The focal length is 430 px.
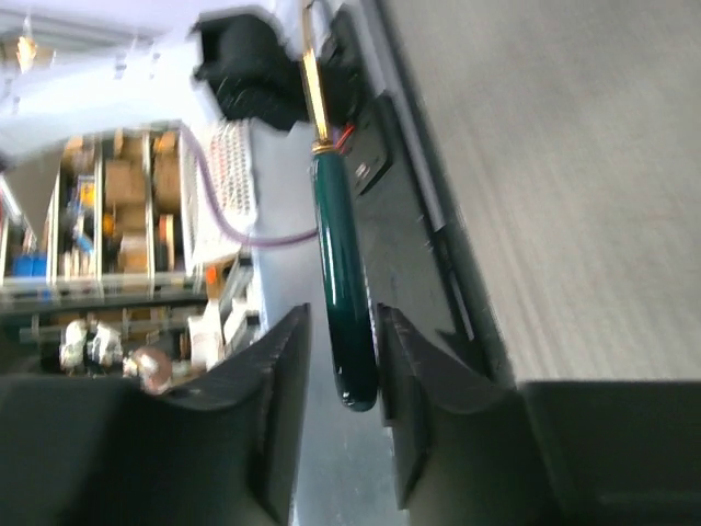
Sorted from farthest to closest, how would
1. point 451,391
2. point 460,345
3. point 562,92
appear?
point 460,345, point 562,92, point 451,391

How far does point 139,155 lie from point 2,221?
1135 mm

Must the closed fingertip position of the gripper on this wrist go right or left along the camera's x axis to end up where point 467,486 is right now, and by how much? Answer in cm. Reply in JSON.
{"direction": "right", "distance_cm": 1.8}

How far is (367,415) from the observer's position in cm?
43.7

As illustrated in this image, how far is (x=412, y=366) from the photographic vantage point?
8.9 cm

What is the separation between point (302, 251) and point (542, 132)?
396 millimetres

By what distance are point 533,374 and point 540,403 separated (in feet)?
0.807

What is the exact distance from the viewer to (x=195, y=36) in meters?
0.349

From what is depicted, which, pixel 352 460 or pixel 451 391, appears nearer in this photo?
pixel 451 391

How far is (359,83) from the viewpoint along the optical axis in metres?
0.410

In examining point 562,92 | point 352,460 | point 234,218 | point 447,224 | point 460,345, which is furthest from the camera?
point 234,218

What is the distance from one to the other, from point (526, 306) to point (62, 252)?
3.971m

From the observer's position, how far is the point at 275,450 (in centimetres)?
9.0

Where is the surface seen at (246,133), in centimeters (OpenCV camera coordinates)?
(-20.1, -24.7, 81.7)

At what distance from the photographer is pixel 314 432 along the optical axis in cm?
57.2

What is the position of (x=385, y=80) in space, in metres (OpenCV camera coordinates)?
(0.030, -0.167, 0.392)

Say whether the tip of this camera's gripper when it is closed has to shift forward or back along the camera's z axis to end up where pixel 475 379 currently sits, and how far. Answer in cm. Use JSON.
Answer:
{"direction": "back", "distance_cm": 6.8}

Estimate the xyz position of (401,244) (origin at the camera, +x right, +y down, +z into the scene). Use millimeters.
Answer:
(43, -15, 373)

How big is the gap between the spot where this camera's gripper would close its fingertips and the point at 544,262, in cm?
15.0

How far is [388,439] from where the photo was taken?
40.3cm

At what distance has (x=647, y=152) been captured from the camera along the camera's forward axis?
7.63 inches

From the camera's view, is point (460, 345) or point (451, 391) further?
point (460, 345)

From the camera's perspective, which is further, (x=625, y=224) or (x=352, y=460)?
(x=352, y=460)

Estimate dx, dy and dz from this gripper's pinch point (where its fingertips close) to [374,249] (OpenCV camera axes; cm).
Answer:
(2.4, -3.1, 26.3)

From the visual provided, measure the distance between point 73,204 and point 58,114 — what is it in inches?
148.07

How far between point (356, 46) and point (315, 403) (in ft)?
1.403

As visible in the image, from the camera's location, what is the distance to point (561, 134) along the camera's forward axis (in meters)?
0.233
